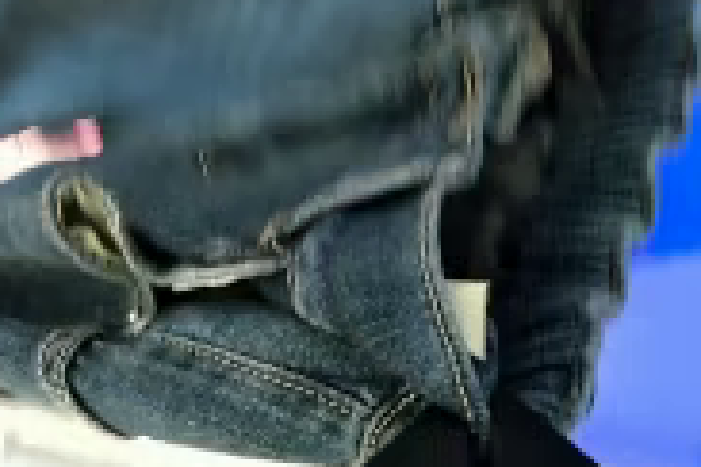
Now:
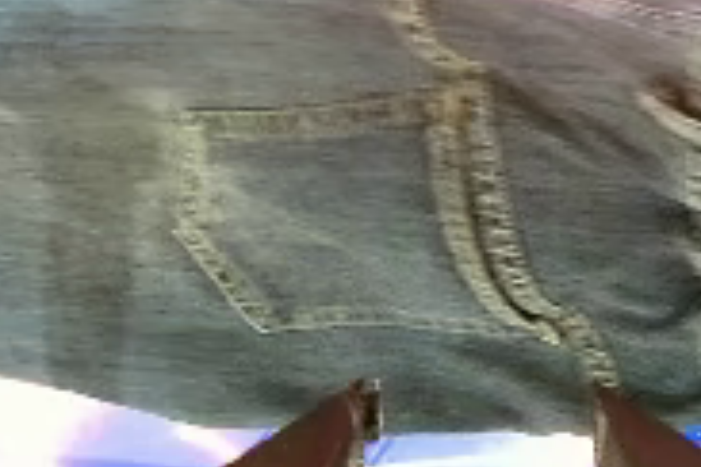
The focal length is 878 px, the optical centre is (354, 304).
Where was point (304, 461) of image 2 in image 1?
on the gripper
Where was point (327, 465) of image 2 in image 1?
on the gripper
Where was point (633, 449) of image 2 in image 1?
on the gripper
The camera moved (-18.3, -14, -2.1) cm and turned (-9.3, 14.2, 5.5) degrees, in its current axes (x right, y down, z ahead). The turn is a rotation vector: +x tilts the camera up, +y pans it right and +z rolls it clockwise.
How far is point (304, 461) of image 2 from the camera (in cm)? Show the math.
Same point in image 1: it moves with the camera, so can't triangulate
Depth by eye ≈ 12.9 cm
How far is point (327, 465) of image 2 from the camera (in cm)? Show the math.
Same point in image 1: it moves with the camera, so can't triangulate
Depth by eye ≈ 13.0 cm
